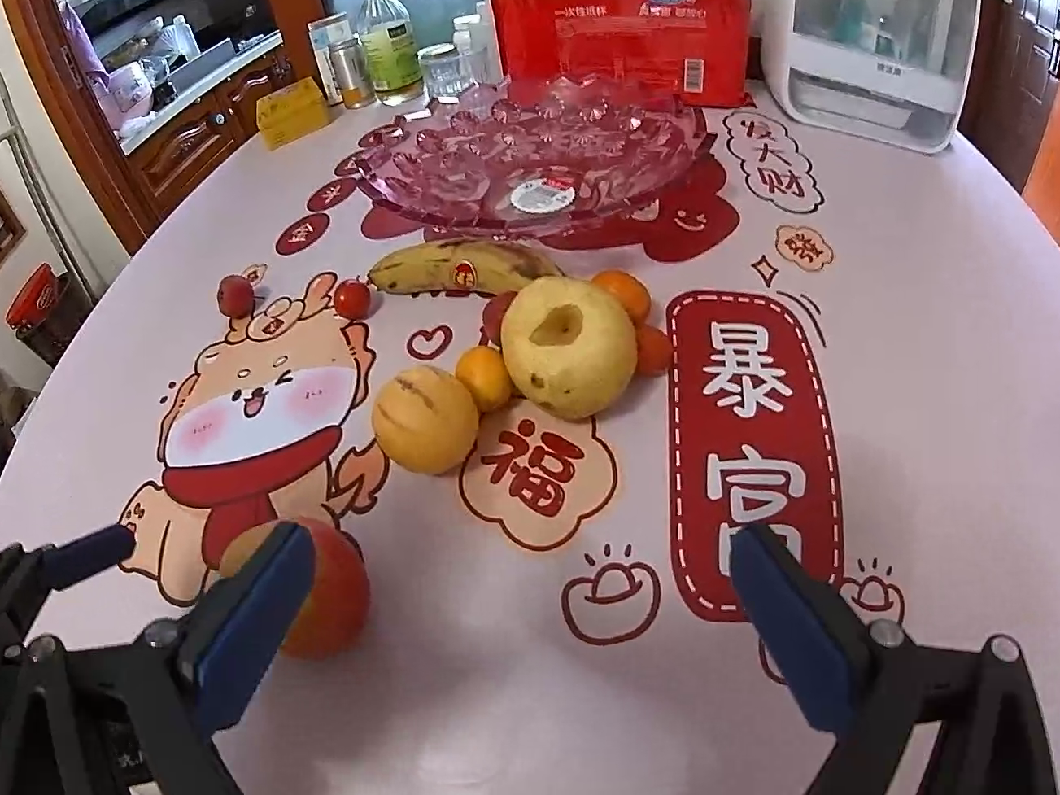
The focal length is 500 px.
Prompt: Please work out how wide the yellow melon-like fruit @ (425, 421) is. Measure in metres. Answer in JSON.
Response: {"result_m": 0.051}

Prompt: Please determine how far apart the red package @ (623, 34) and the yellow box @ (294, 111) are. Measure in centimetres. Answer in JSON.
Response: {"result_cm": 45.1}

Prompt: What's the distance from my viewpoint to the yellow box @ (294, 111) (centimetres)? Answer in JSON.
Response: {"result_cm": 57.0}

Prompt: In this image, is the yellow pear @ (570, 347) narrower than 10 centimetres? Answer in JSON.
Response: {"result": true}

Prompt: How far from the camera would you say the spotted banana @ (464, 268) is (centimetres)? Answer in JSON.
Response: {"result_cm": 31.6}

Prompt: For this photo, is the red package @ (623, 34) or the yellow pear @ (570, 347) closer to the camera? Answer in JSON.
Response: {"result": "yellow pear"}

